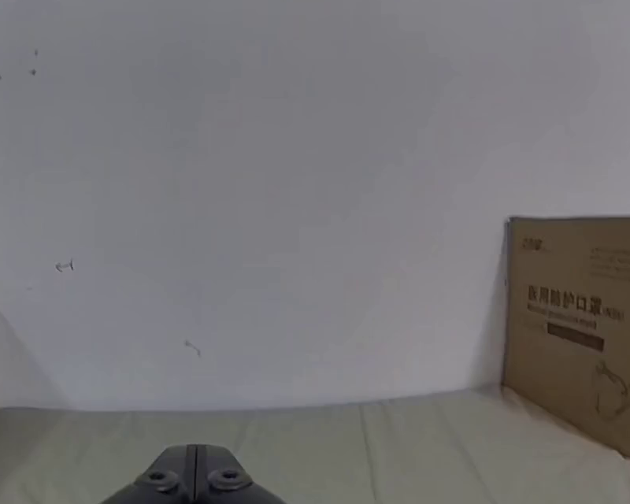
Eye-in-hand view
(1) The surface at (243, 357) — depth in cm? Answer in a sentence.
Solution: Judging by eye, the surface at (243, 357) is 111.3 cm from the camera.
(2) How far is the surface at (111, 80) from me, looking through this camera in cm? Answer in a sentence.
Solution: From the viewpoint of this photo, the surface at (111, 80) is 100.4 cm away.
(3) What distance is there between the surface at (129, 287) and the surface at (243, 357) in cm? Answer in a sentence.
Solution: Between the surface at (129, 287) and the surface at (243, 357), the distance is 34.2 cm.
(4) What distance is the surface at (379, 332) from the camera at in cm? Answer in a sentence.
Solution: From where the picture was taken, the surface at (379, 332) is about 119.3 cm away.
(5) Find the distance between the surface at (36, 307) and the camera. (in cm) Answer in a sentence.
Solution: The surface at (36, 307) lies at roughly 98.4 cm from the camera.
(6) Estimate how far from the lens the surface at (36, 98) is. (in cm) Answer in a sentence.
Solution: Measured from the camera, the surface at (36, 98) is 95.9 cm away.
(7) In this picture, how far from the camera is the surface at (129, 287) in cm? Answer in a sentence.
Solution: The surface at (129, 287) appears at a camera distance of 104.1 cm.
